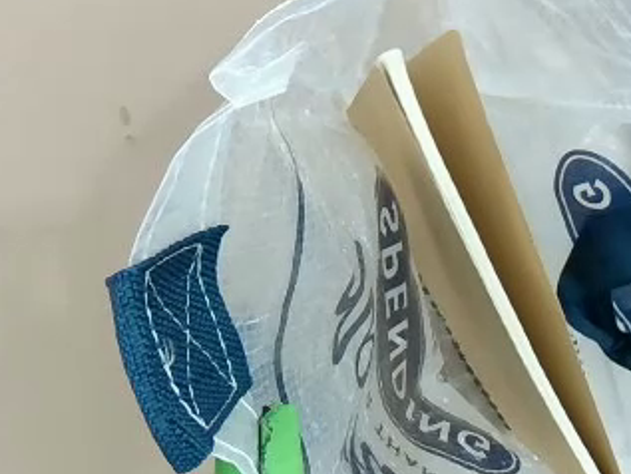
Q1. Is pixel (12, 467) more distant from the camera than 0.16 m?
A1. yes

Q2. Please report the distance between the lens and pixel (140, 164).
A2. 0.369 m

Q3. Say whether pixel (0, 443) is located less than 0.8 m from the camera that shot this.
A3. yes

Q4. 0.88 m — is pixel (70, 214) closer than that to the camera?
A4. yes

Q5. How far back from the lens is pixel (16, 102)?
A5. 0.360 m

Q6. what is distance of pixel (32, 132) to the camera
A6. 0.361 m

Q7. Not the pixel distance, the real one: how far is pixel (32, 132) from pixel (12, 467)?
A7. 0.179 m

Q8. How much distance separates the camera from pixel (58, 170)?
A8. 0.362 m

